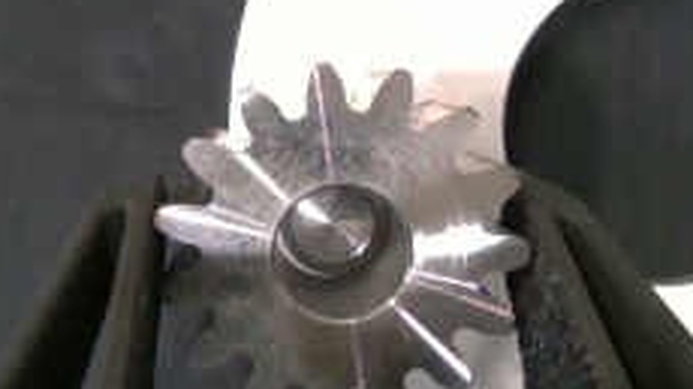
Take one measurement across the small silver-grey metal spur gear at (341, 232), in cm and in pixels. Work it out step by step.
Actual size: about 3.7 cm
Edge pixels: (320, 64), (361, 388)
Size in pixels = sqrt((361 - 320)^2 + (388 - 64)^2) = 327 px
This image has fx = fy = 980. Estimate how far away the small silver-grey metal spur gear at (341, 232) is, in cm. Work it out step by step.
Distance = focal length * actual size / size in pixels = 980 * 3.7 / 327 = 11.1 cm
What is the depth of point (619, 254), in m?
0.106
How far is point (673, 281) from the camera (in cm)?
15.8
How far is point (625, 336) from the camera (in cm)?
9.8
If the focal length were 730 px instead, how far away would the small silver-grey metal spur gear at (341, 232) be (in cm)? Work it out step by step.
Distance = focal length * actual size / size in pixels = 730 * 3.7 / 327 = 8.3 cm
